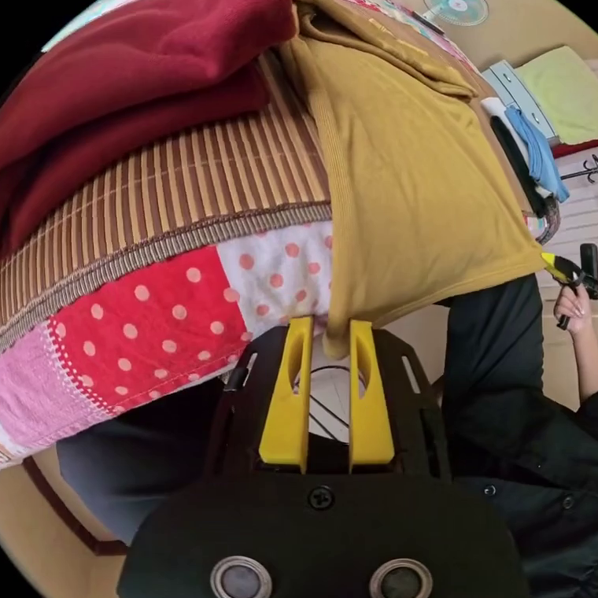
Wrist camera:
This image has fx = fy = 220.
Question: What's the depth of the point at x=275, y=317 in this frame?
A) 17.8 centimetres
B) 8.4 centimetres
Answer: A) 17.8 centimetres

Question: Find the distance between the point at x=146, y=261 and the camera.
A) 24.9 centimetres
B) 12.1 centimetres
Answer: B) 12.1 centimetres

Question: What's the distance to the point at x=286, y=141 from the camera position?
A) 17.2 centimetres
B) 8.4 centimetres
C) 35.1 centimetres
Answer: A) 17.2 centimetres

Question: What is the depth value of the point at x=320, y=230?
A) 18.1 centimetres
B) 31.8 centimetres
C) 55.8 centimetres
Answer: A) 18.1 centimetres

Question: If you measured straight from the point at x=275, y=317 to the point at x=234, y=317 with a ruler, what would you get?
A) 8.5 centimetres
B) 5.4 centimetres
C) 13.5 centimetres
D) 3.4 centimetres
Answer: D) 3.4 centimetres

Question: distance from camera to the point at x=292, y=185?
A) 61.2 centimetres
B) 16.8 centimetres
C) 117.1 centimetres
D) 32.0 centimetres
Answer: B) 16.8 centimetres

